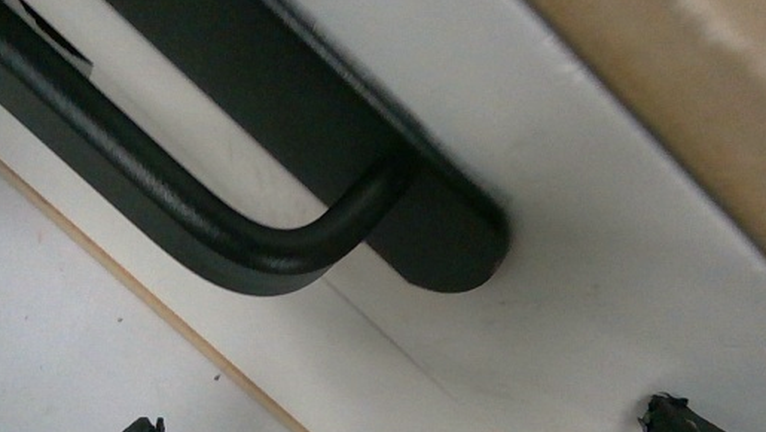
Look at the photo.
is there a handle here
True or false?
=> true
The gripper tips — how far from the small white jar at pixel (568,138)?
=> no small white jar in view
